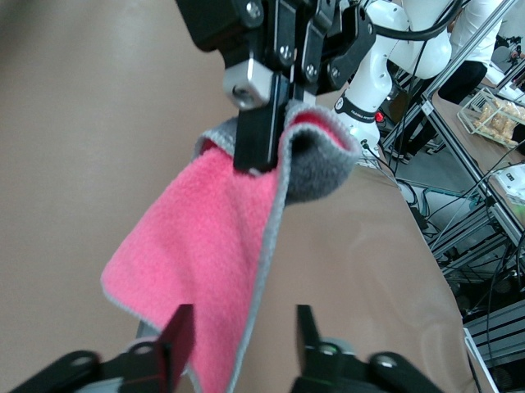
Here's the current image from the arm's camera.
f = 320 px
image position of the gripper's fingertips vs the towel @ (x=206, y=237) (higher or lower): Lower.
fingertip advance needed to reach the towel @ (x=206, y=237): 2.1 cm.
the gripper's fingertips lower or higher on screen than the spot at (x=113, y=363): Higher.
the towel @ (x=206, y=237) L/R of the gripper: Left.
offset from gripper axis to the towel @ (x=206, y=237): Left 2.3 cm and up 3.9 cm.
